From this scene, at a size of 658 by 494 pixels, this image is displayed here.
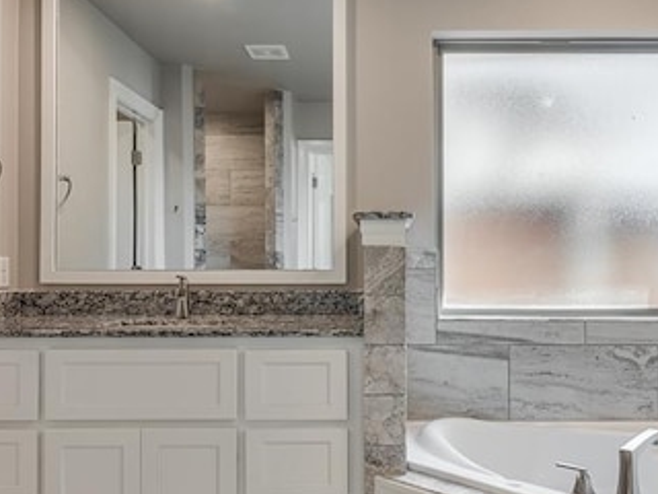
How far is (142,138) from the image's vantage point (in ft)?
8.78

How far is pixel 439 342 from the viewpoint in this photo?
2545 millimetres

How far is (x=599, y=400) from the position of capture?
2448 mm

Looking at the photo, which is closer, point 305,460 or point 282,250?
point 305,460

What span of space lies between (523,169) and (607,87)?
478mm

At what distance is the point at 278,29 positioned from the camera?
2626 millimetres

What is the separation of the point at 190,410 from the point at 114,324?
47cm

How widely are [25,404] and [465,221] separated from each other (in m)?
1.68

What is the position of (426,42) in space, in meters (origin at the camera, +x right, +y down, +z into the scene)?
(0.38, -0.78, 2.56)

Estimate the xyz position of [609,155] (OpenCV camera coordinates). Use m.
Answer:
(1.14, -0.37, 2.64)

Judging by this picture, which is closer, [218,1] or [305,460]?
[305,460]

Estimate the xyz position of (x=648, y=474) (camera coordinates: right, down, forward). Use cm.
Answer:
(109, 78, 220)

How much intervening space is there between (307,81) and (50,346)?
4.25 ft

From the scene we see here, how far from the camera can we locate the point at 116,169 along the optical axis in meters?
2.69

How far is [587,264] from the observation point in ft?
8.62

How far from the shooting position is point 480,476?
1.85 metres

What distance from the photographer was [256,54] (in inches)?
104

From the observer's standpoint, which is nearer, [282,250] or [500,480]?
[500,480]

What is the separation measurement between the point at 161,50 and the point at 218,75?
0.25 m

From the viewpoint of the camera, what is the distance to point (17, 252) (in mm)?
2689

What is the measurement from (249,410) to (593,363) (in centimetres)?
130
